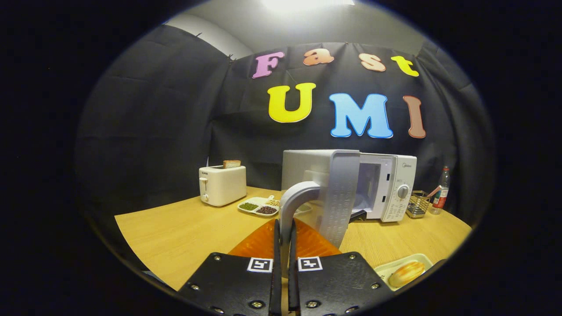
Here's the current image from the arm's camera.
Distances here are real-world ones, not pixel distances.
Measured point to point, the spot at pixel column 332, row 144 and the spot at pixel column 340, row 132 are 8.5 cm apart.
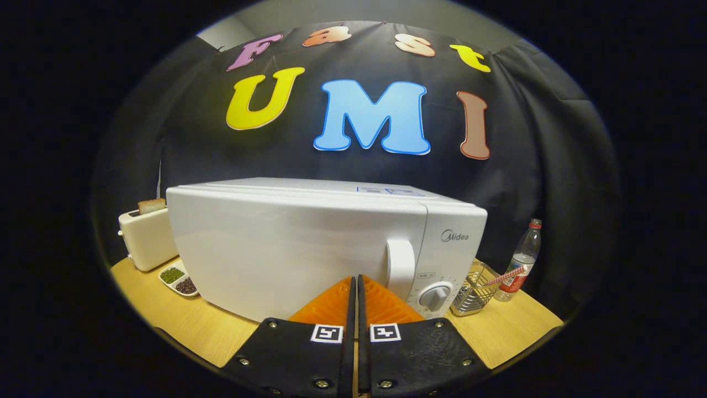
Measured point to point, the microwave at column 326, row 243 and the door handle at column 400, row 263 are 6.2 cm apart.
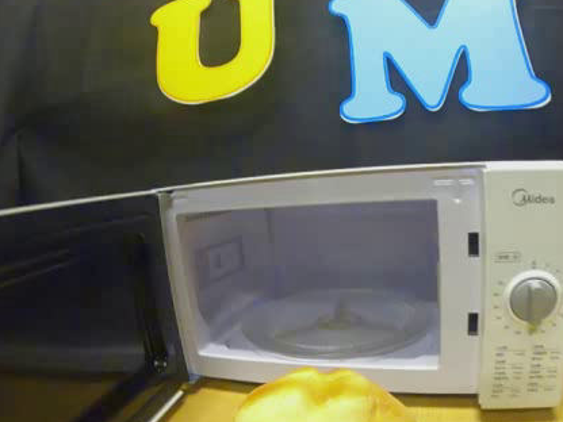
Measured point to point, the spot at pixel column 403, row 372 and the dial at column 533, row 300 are 16.0 cm apart.
